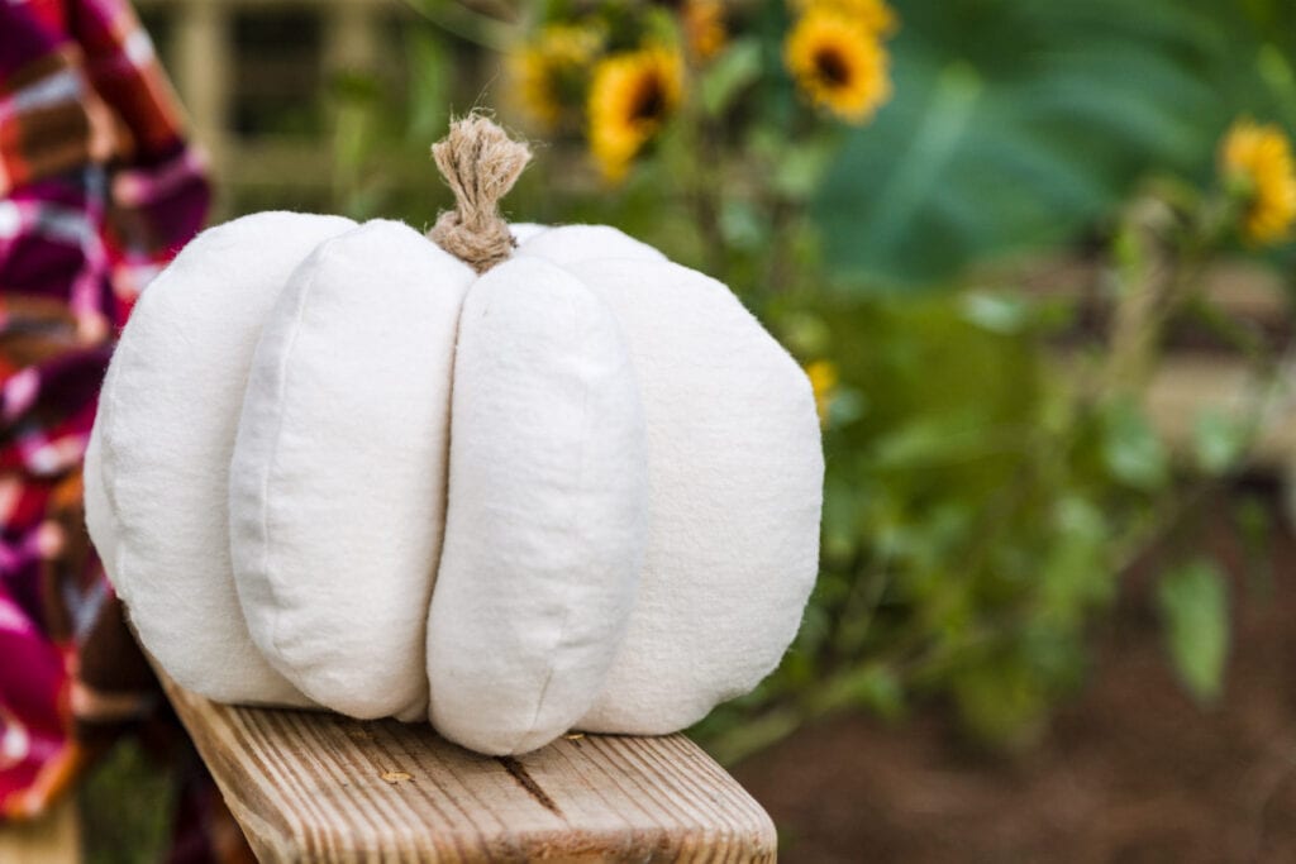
Could you tell me the width of the green leaf at (1196, 626) in centimeters? Just the number.

3.9

how long is the thing, the jute twine knot at (477, 190)
Answer in centimeters. Just the number.

4.9

How long is the sunflower at (632, 105) in centimeters? Just the number.

7.4

Depth comparison between the green leaf at (1196, 626) and the jute twine knot at (477, 190): which is farther?

green leaf

Estimate the camera's range to the sunflower at (632, 105). Answer in centimeters. Just the number.

115.2

